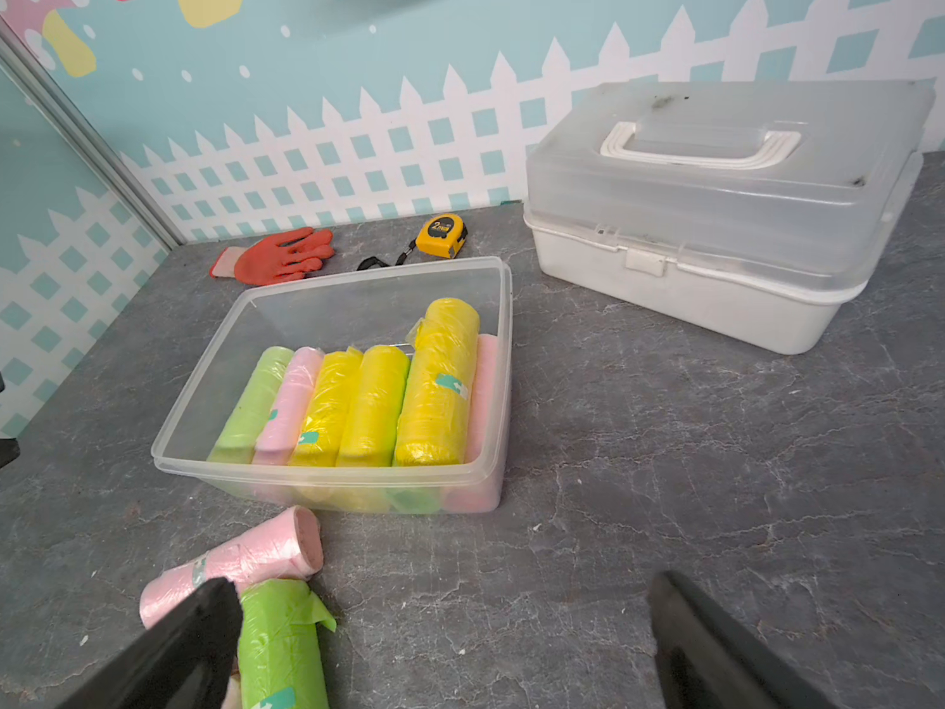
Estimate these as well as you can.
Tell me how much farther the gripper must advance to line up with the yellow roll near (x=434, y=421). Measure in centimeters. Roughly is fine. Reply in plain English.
About 19 cm, forward only.

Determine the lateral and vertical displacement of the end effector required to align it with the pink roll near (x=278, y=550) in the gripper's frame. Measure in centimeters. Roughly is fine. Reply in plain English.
Aligning the claw with the pink roll near (x=278, y=550) in the gripper's own frame takes 13 cm left and 17 cm down.

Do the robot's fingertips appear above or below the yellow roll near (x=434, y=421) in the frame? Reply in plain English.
In the frame, the robot's fingertips are below the yellow roll near (x=434, y=421).

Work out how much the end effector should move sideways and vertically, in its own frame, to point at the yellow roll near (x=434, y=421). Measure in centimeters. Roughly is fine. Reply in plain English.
The in-plane displacement from the gripper axis to the yellow roll near (x=434, y=421) amounts to 1 cm left and 7 cm down.

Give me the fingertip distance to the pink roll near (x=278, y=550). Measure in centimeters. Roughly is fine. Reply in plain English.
The fingertips are 28 cm from the pink roll near (x=278, y=550).

